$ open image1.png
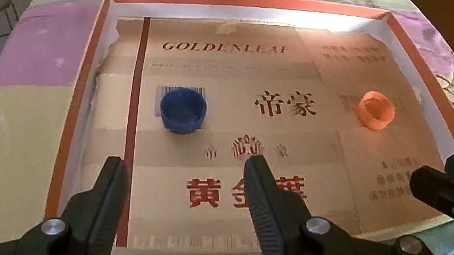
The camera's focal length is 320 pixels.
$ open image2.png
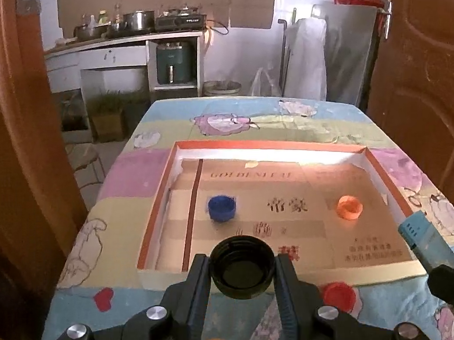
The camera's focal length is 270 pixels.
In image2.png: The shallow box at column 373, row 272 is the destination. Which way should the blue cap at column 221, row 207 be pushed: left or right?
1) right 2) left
1)
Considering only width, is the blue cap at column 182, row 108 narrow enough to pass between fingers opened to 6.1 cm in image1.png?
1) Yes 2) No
1)
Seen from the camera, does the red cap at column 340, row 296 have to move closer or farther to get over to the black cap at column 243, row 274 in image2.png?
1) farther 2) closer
2)
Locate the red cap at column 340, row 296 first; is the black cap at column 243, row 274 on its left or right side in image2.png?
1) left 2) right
1)
